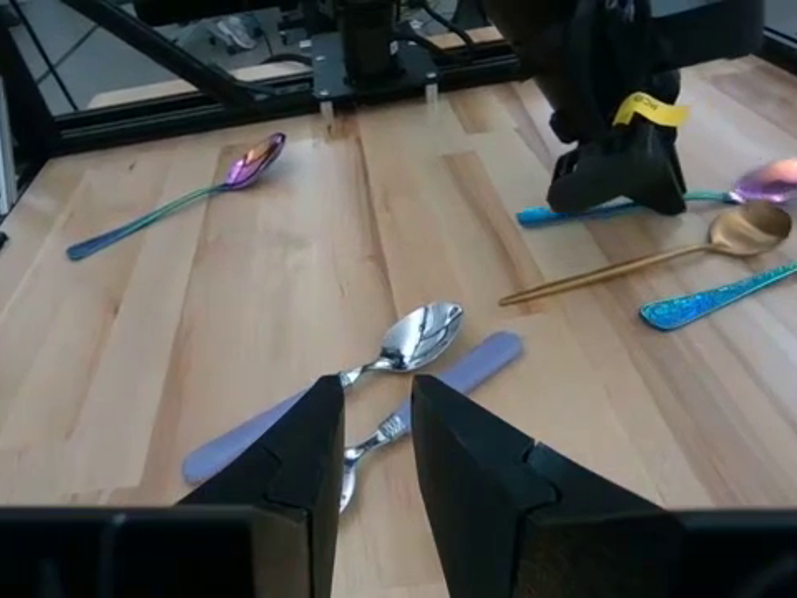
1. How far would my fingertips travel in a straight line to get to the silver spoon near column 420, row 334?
184 mm.
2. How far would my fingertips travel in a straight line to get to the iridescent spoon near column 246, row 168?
392 mm.
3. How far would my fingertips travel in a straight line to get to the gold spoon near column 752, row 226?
323 mm.
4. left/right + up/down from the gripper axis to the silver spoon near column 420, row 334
Right: 36 mm, down: 63 mm.
